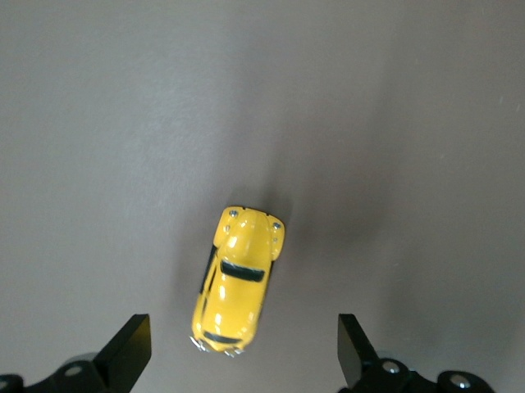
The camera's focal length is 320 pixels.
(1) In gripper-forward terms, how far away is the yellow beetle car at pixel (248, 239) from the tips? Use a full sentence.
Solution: The remaining forward travel before the fingers are even with the yellow beetle car at pixel (248, 239) is 4.8 cm.
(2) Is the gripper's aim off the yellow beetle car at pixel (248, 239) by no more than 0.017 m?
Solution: No.
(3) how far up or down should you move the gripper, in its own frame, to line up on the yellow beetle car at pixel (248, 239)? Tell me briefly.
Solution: The gripper should go 3.2 cm up.
